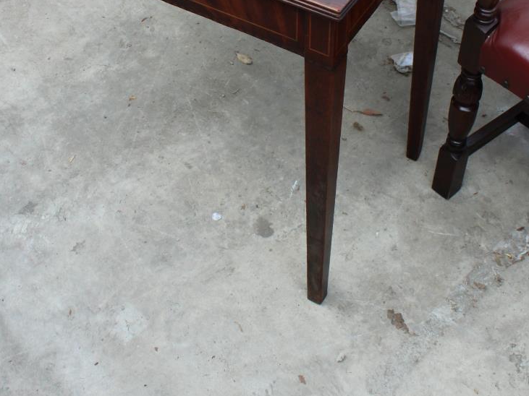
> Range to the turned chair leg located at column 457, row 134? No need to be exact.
about 2.4m
